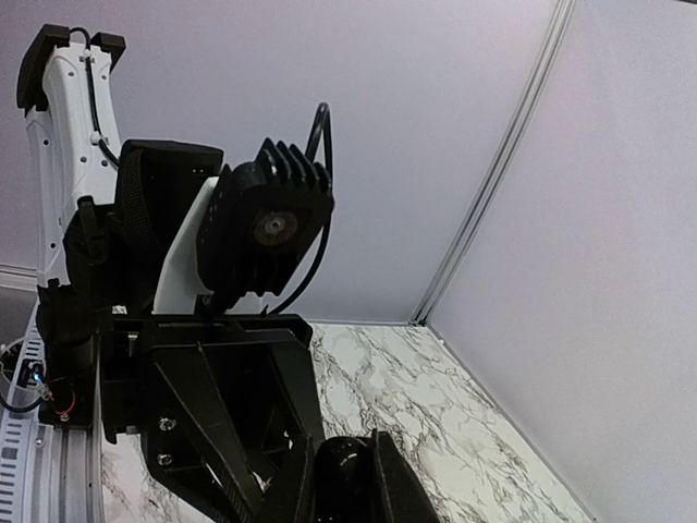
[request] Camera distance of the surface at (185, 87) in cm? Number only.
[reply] 48.9
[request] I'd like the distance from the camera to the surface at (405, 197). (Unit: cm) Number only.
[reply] 77.0
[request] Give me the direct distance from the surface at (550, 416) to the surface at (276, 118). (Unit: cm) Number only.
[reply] 74.8
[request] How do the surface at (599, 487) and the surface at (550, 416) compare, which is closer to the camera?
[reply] surface at (599, 487)
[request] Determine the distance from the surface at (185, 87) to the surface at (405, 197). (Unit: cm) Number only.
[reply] 48.0
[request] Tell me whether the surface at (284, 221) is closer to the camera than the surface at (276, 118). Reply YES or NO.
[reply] YES.
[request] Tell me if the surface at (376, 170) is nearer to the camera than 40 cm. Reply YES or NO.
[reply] NO.
